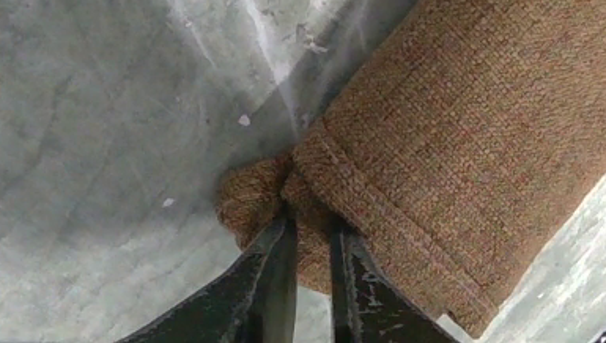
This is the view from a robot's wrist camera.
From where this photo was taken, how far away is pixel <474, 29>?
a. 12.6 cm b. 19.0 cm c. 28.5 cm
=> a.
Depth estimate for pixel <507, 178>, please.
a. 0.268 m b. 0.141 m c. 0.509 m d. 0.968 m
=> b.
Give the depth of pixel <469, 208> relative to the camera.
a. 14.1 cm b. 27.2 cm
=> a.
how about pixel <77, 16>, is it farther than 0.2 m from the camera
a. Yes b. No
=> b.
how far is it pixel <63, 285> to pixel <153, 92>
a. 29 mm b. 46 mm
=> b.
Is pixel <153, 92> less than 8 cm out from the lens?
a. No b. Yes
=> a.
